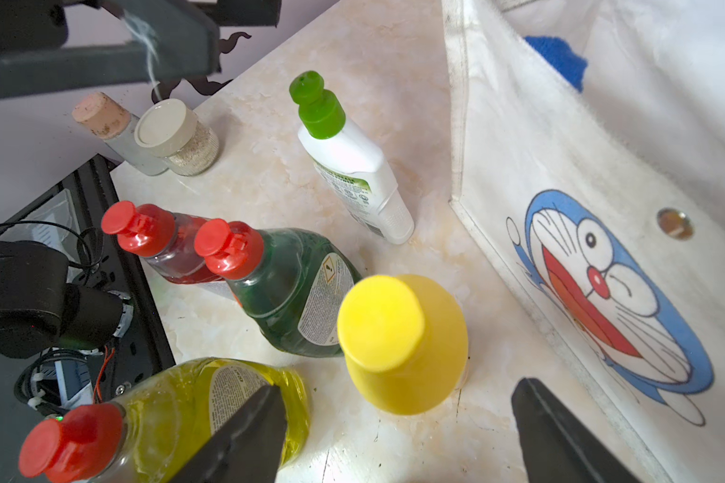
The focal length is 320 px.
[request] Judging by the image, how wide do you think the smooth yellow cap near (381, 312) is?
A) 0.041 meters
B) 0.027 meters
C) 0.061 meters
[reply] B
